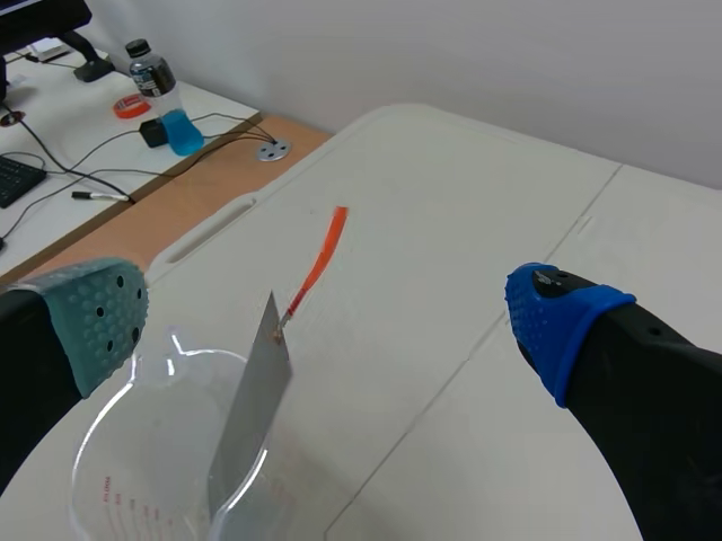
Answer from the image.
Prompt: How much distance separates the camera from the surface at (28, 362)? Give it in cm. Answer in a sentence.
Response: The camera is 7.8 cm from the surface at (28, 362).

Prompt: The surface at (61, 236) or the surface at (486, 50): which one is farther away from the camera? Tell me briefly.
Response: Probably the surface at (61, 236).

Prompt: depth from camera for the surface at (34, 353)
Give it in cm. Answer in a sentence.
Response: It's roughly 7.8 cm from the lens.

